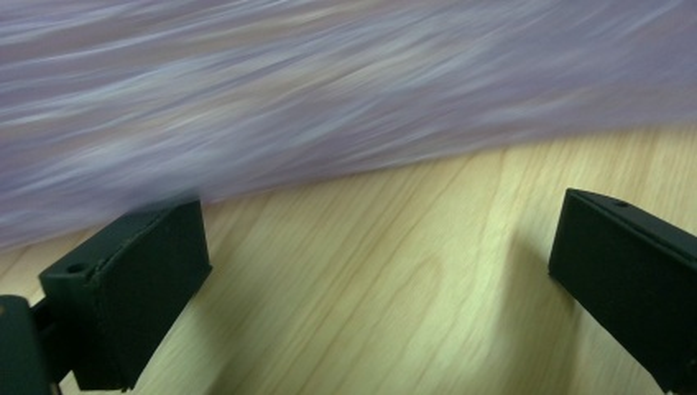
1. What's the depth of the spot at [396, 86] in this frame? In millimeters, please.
107 millimeters or so.
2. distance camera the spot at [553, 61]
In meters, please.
The spot at [553, 61] sits about 0.111 meters away.
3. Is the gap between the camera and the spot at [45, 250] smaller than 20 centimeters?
yes
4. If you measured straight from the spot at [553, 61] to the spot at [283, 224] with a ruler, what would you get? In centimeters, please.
~9.7 centimeters
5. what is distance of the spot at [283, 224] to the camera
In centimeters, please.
I'd say 10.0 centimeters.
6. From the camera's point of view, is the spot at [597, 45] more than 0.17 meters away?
no
